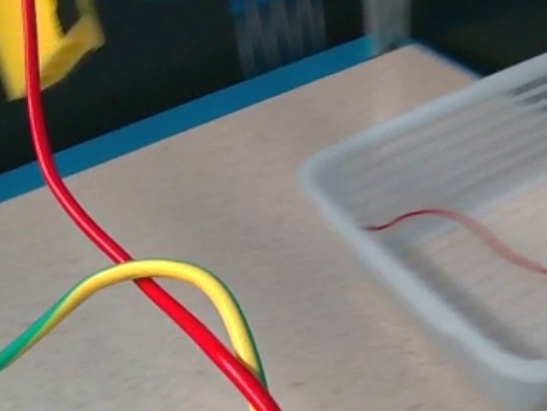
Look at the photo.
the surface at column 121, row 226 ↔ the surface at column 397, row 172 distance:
27.7 centimetres
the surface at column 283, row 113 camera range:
78.1 centimetres
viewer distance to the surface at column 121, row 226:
64.5 centimetres
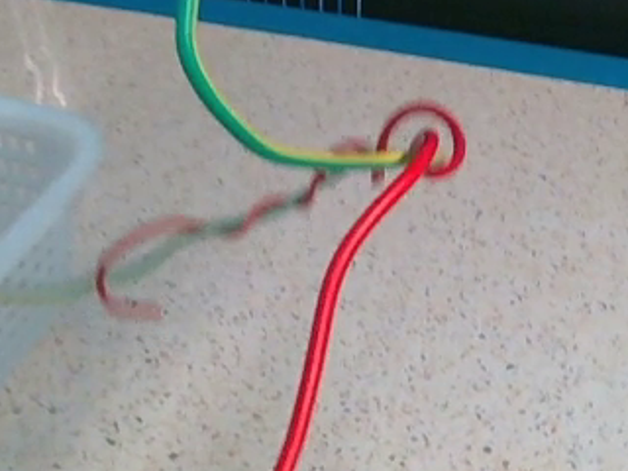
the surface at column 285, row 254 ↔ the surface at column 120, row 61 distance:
27.0 centimetres
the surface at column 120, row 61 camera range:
62.3 centimetres
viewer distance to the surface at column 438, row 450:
35.2 centimetres
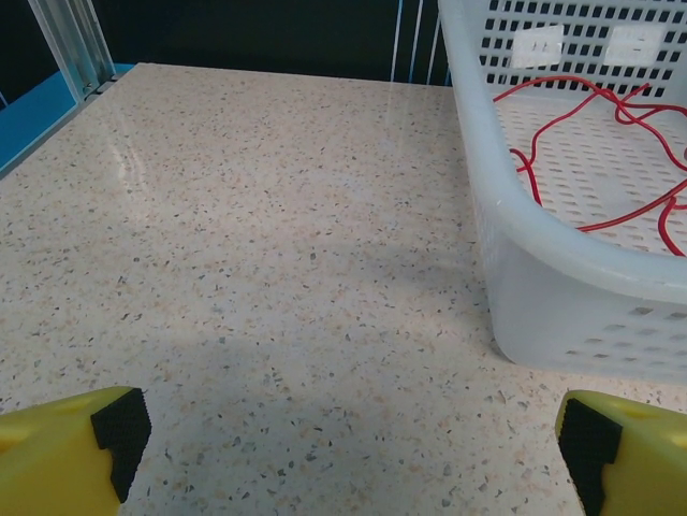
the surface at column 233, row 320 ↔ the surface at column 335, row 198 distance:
11.1 centimetres
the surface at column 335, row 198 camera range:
27.7 centimetres
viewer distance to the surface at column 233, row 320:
20.7 centimetres
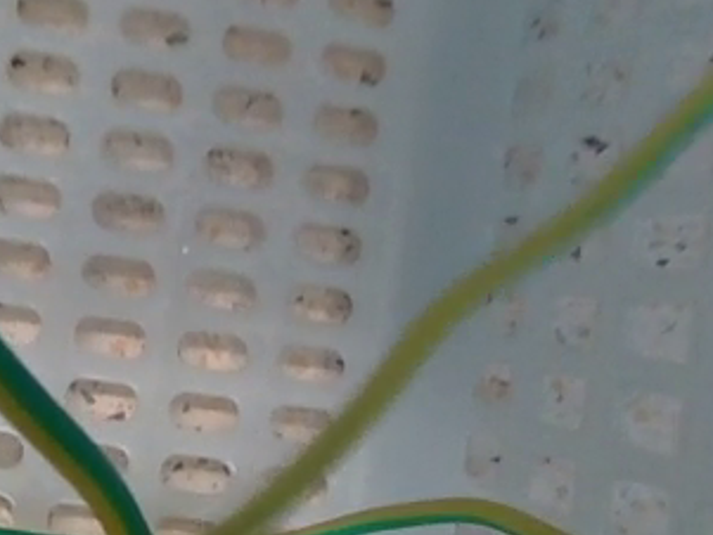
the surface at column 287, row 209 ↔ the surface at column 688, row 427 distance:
6.5 centimetres
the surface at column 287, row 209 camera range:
14.4 centimetres
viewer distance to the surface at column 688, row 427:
10.6 centimetres
